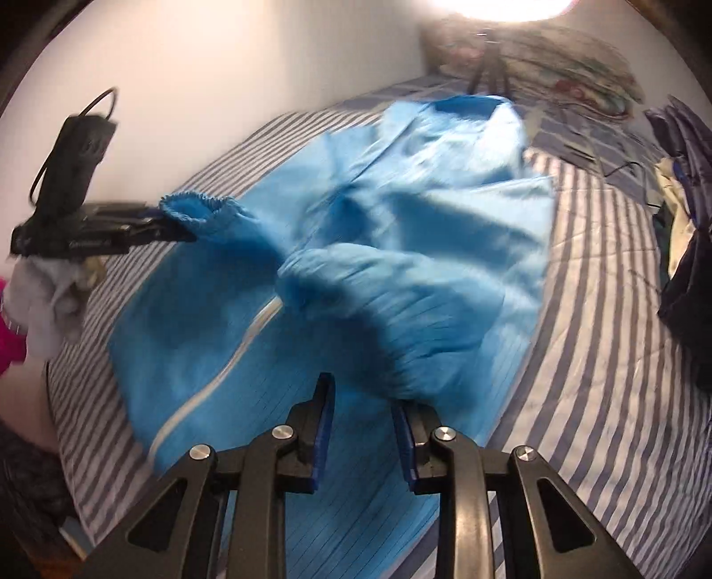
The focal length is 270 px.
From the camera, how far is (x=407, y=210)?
0.654ft

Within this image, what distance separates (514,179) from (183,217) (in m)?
0.290

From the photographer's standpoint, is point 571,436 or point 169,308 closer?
point 571,436

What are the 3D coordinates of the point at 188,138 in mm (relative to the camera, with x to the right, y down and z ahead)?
(-311, -313, 364)

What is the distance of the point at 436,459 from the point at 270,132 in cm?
54.5

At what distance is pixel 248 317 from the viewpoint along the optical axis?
176 millimetres

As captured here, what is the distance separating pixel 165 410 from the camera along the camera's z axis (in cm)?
14.4

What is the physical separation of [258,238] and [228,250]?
40 mm

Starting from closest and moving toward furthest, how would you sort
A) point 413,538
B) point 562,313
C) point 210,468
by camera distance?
point 210,468 → point 413,538 → point 562,313

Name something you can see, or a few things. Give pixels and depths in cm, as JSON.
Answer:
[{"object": "bunched elastic cuff", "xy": [414, 379], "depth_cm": 9.5}]

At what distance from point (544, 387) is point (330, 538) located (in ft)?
0.486

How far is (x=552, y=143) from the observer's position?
32.4 cm

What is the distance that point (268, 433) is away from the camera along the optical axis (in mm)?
76

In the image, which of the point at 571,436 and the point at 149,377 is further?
the point at 149,377

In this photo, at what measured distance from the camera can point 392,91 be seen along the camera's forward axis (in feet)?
1.793

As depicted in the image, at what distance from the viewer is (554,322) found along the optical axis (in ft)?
0.508

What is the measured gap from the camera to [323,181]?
0.249m

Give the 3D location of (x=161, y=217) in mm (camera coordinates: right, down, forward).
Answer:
(-140, -64, 152)
